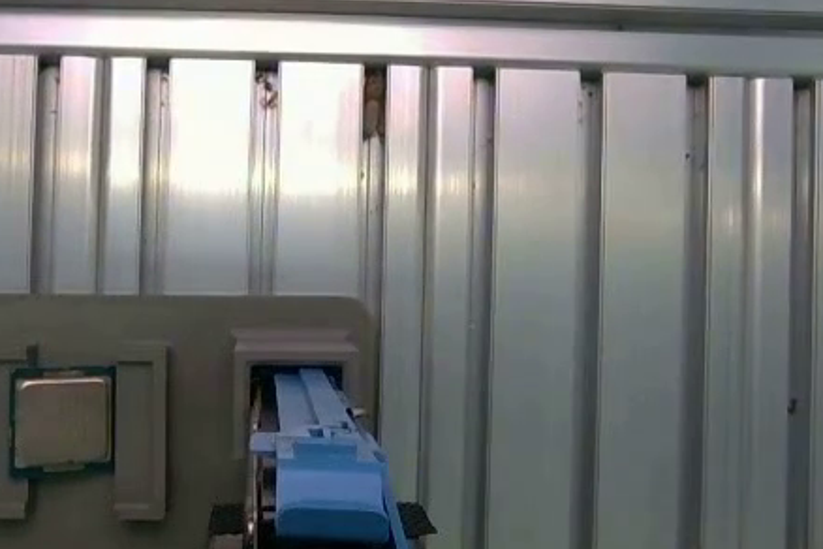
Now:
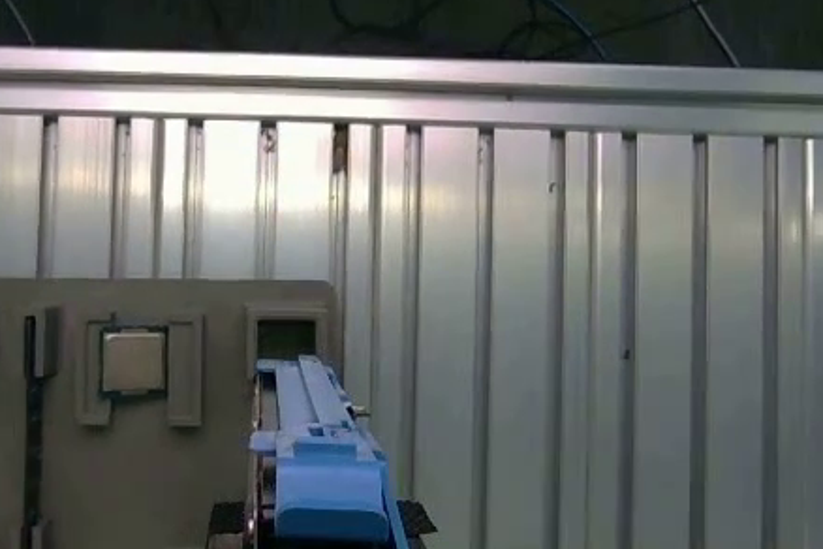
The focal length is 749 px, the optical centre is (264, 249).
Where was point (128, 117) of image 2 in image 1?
[58, 55]
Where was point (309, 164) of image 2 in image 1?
[327, 126]
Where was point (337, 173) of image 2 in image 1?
[369, 140]
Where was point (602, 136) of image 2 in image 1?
[763, 83]
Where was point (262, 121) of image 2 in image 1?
[257, 61]
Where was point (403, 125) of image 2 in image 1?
[467, 66]
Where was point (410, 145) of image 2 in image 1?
[477, 98]
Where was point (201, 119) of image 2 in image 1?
[167, 58]
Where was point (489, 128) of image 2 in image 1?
[595, 72]
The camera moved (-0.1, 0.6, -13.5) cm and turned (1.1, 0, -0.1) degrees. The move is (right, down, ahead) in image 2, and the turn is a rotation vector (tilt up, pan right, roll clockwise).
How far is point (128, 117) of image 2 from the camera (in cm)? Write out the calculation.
Match in image 1: (58, 55)
Lens distortion: small
Corrected for the turn = (58, 55) rotated by (-1.1, 0, 0.1) degrees = (59, 70)
Shift in x = 59 - 128 = -69 px
Pixels from centre = 59 - 264 = -205 px
Depth = (focal length × move right - pixels from centre × move ahead) / shift = (749 × (-0.1) - (-205) × (-13.5)) / (-69) = (-74.9 - 2767.5) / (-69) = -2842.4 / (-69) = 41.2 cm
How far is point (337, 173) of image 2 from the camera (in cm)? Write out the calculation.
Match in image 1: (369, 140)
Lens distortion: small
Corrected for the turn = (369, 140) rotated by (-1.1, 0, 0.1) degrees = (369, 155)
Shift in x = 369 - 337 = 32 px
Pixels from centre = 369 - 264 = 105 px
Depth = (focal length × move right - pixels from centre × move ahead) / shift = (749 × (-0.1) - 105 × (-13.5)) / 32 = (-74.9 - (-1417.5)) / 32 = 1342.6 / 32 = 42.0 cm
